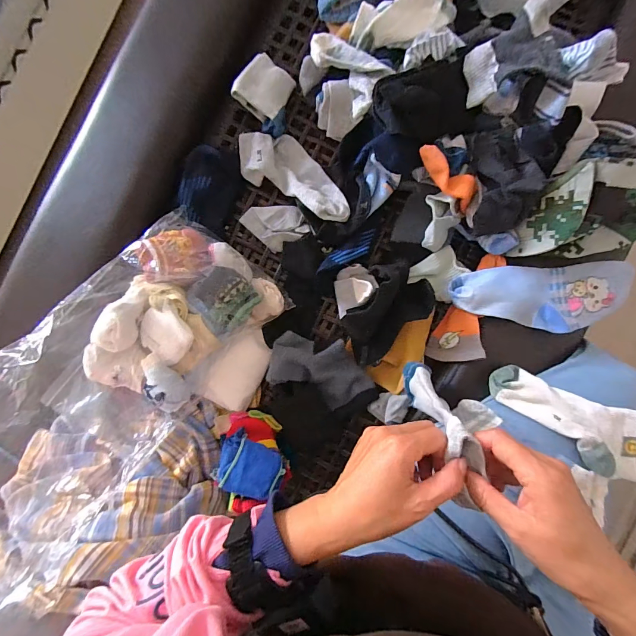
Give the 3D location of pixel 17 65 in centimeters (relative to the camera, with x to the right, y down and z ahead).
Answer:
(-75.8, -63.8, 83.6)

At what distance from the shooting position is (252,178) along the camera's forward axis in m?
0.510

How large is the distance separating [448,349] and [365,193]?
252 millimetres

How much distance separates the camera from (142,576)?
263 mm

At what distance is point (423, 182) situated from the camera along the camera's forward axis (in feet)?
1.571

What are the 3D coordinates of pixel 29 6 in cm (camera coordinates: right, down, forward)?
(-70.1, -75.7, 80.6)

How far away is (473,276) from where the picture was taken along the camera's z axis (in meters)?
0.460

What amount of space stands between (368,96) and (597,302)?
39.6 centimetres

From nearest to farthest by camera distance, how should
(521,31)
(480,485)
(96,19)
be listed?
1. (480,485)
2. (521,31)
3. (96,19)

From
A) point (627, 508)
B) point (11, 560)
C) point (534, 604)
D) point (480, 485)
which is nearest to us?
point (480, 485)

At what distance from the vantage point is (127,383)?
0.440 metres

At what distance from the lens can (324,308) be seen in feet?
1.713

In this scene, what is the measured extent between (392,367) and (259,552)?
0.987ft

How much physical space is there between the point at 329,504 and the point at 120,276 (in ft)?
1.227

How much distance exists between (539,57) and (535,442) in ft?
1.341

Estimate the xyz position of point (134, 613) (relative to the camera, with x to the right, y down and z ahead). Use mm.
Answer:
(-132, 212, 238)

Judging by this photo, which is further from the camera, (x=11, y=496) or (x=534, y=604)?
(x=11, y=496)

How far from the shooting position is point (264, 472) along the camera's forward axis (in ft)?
1.437

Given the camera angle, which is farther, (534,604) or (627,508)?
(627,508)

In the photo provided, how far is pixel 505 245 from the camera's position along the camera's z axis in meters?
0.420

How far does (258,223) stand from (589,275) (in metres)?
0.464

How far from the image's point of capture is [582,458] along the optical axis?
1.169 feet

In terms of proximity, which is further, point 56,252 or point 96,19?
point 96,19
